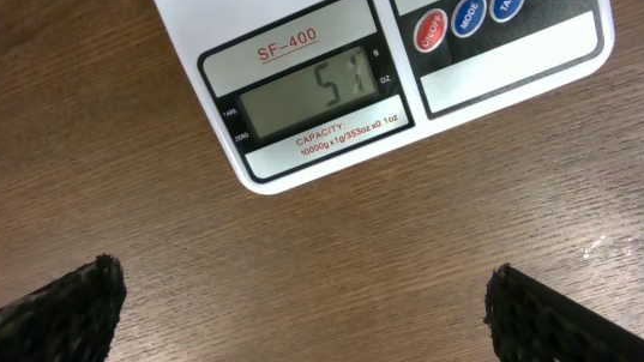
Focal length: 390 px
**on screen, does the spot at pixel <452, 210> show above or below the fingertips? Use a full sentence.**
The spot at pixel <452, 210> appears above the fingertips in the picture.

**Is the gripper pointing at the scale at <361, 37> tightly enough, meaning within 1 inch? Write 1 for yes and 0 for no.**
0

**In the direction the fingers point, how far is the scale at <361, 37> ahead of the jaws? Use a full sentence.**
Along where the gripper points, the separation between its tips and the scale at <361, 37> is 7.6 centimetres.

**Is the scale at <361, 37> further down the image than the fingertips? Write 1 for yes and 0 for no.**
0.

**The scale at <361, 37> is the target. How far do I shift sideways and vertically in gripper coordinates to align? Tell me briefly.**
It's 1.9 centimetres to the right and 4.5 centimetres up.

